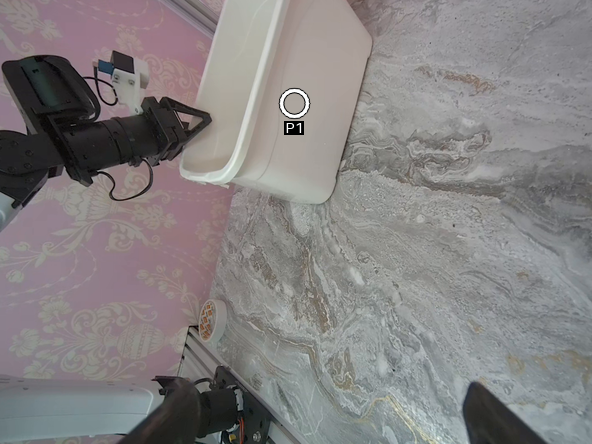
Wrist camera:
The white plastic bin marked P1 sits 0.355m from the gripper's fingertips.
